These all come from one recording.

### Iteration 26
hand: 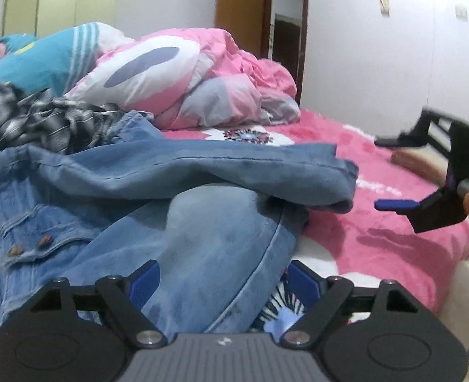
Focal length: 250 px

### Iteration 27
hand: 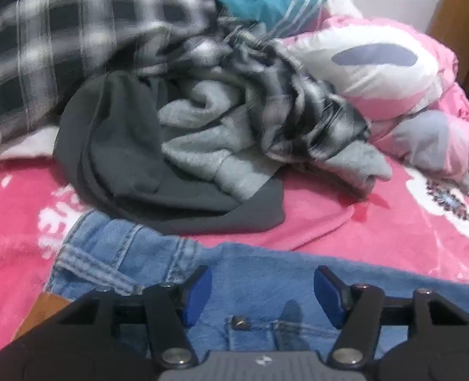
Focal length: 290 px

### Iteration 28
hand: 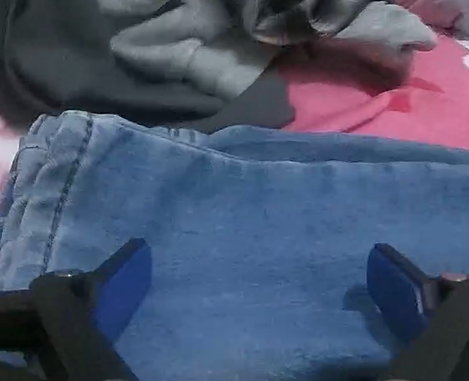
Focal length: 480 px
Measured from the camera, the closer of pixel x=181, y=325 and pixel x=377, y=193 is pixel x=181, y=325.
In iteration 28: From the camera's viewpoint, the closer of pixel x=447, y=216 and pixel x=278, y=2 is pixel x=447, y=216.
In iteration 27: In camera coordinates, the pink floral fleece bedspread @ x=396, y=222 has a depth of 34 centimeters.
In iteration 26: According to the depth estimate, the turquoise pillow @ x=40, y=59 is 40 centimeters from the camera.
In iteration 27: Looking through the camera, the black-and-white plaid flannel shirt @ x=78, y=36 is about 20 centimeters away.
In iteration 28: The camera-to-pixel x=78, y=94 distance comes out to 23 centimeters.
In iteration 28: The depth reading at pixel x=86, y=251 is 15 centimeters.
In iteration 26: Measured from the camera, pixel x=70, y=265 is 18 centimeters away.
